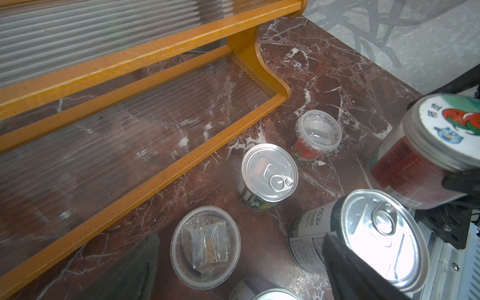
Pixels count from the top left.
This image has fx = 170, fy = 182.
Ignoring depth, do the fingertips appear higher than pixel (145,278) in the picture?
Yes
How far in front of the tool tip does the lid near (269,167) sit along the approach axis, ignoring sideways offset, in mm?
128 millimeters
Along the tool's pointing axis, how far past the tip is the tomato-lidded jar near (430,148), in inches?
2.8 inches
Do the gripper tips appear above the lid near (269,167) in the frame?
No
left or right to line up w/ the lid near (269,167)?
Right
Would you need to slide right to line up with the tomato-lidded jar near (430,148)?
Yes
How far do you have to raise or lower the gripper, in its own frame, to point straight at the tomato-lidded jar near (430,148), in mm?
Up 22 millimeters
